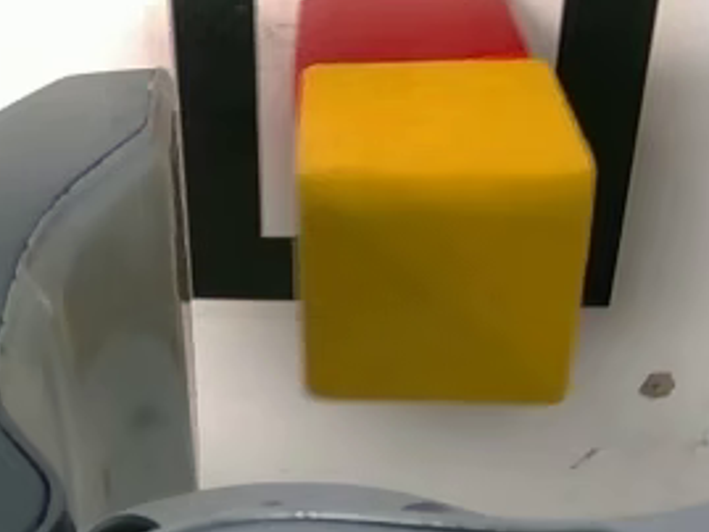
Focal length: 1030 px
Q: Depth to the yellow cube located at (438, 227), please.
(A) 31.0 centimeters
(B) 15.1 centimeters
(C) 21.6 centimeters
A: B
Q: Looking at this photo, is pixel (412, 148) farther from the camera than pixel (220, 427)?
(A) No
(B) Yes
A: A
Q: which one closer to camera, pixel (415, 443) or pixel (465, 375)?
(A) pixel (415, 443)
(B) pixel (465, 375)
A: B
